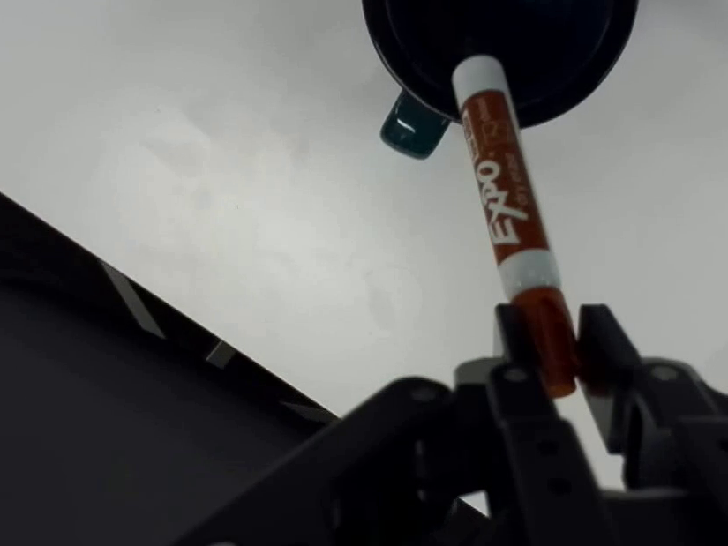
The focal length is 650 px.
Planning a pinch grasp on the marker at x=505, y=173: how wide is it in cm?

1.5

which one is more distant the marker at x=505, y=173 or the table at x=242, y=232

table

Find the distance between the table at x=242, y=232 and the marker at x=505, y=173. I need it in cm.

23.9

